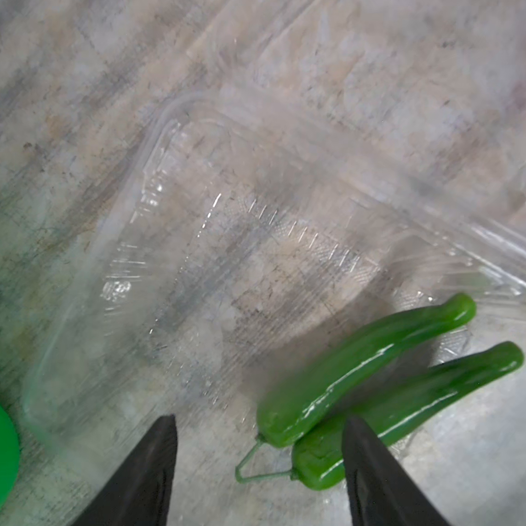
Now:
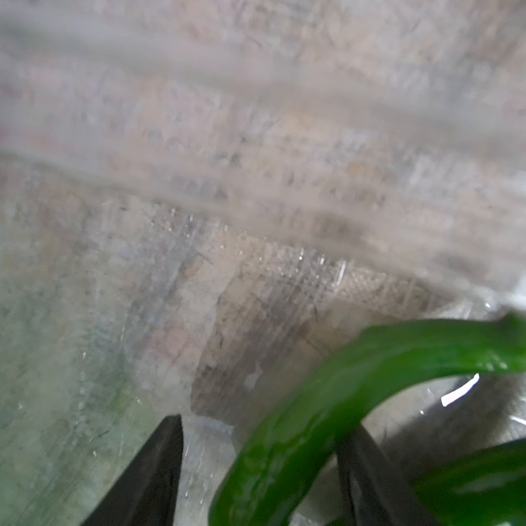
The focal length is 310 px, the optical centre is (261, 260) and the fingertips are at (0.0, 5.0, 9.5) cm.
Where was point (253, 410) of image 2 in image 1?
[279, 345]
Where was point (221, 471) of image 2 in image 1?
[249, 387]
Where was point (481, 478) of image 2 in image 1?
[417, 389]
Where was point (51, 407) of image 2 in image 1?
[126, 321]
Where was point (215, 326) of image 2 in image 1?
[269, 284]
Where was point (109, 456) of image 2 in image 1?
[159, 367]
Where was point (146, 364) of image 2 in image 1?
[213, 300]
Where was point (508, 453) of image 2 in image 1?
[431, 370]
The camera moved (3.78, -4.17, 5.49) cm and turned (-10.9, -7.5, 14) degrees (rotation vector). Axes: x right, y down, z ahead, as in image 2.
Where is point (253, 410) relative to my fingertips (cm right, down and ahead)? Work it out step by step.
Same point in image 1: (279, 345)
Lens distortion: small
With the camera's turn undone = (279, 345) rotated by (10.9, 7.5, -14) degrees = (332, 274)
Parallax in y = 274 - 410 = -136 px
Pixels from centre = 274 - 260 = 14 px
Depth = (focal length * move down - pixels from centre * move ahead) / parallax = (310 * (-4.17) - 14 * 5.49) / (-136) = (-1292.7 - 76.86) / (-136) = -1369.56 / (-136) = 10.1 cm
Right of the camera ≈ -0.2 cm
Down from the camera ≈ 4.6 cm
From the fingertips = (right, down, depth) - fingertips = (-0.2, 4.6, 10.1) - (0.0, 5.0, 9.5) = (-0.2, -0.4, 0.6) cm
Is that point where the fingertips would close? maybe
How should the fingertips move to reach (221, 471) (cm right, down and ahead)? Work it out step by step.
Same point in image 1: (249, 387)
Lens distortion: small
With the camera's turn undone = (249, 387) rotated by (10.9, 7.5, -14) degrees = (312, 318)
Parallax in y = 318 - 471 = -153 px
Pixels from centre = 318 - 260 = 58 px
Depth = (focal length * move down - pixels from centre * move ahead) / parallax = (310 * (-4.17) - 58 * 5.49) / (-153) = (-1292.7 - 318.42) / (-153) = -1611.12 / (-153) = 10.5 cm
Right of the camera ≈ -1.3 cm
Down from the camera ≈ 6.7 cm
From the fingertips = (right, down, depth) - fingertips = (-1.3, 6.7, 10.5) - (0.0, 5.0, 9.5) = (-1.3, 1.7, 1.0) cm
Is that point where the fingertips would close? no
